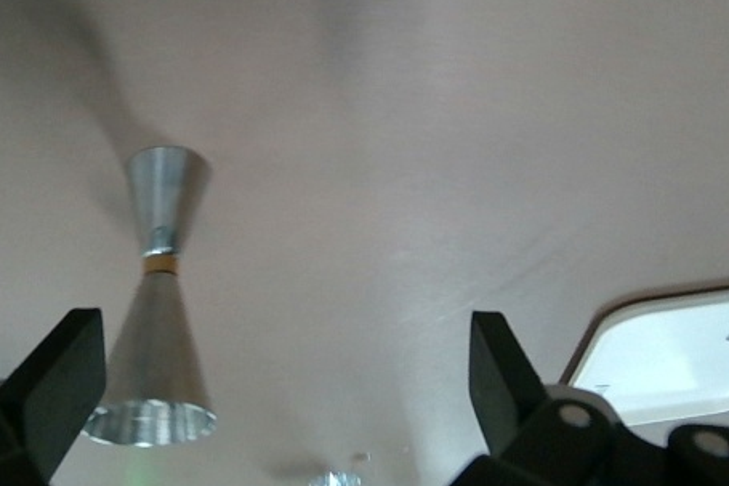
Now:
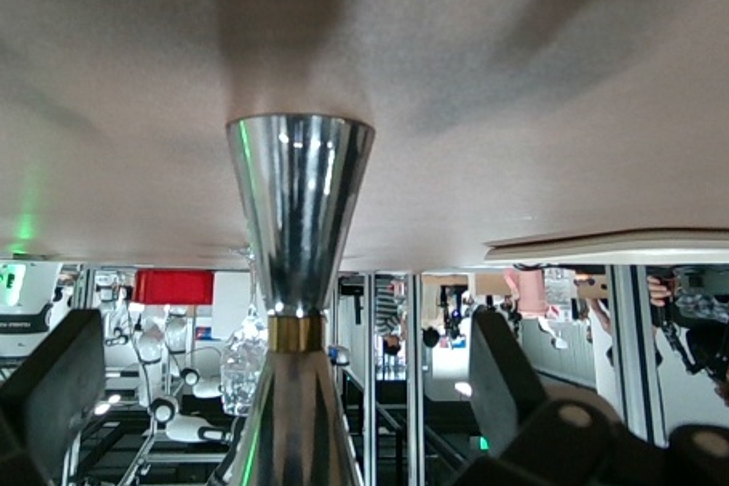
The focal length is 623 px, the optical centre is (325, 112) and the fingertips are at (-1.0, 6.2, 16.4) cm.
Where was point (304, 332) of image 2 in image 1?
[161, 261]
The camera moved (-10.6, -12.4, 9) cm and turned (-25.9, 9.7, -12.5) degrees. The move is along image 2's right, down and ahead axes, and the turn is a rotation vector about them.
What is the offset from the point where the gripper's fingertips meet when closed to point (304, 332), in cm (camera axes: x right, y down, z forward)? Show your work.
In image 1: (161, 261)
Lens distortion: small
Without the rotation = (161, 261) rotated by (25.9, -9.7, 12.5) degrees = (40, -79)
Disparity in y = -79 − 332 = -411 px
Pixels from centre = -79 − 112 = -191 px
Depth = (focal length × move down − pixels from centre × move ahead) ÷ disparity = (623 × (-12.4) − (-191) × 9) ÷ (-411) = (-7725.2 − (-1719)) ÷ (-411) = -6006.2 ÷ (-411) = 14.6 cm
Right of the camera = (x − centre x) × depth ÷ focal length = (304 − 325) × 14.6 ÷ 623 = -0.5 cm
Down from the camera = (y − centre y) × depth ÷ focal length = (332 − 112) × 14.6 ÷ 623 = 5.2 cm
Offset = (right, down, depth) − fingertips = (-0.5, 5.2, 14.6) − (-1.0, 6.2, 16.4) = (0.5, -1.0, -1.8) cm
Between the fingers? maybe
